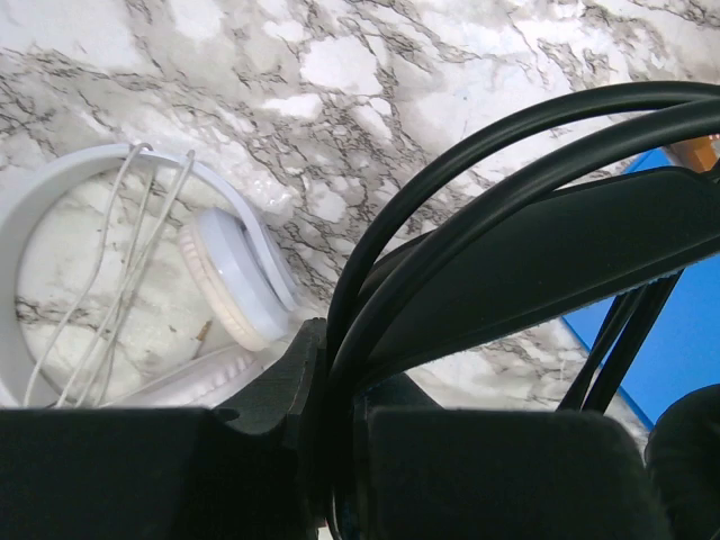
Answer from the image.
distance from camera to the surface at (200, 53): 0.288 meters
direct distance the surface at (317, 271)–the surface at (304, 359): 0.221 meters
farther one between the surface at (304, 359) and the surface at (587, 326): The surface at (587, 326)
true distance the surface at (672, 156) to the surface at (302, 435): 0.431 meters
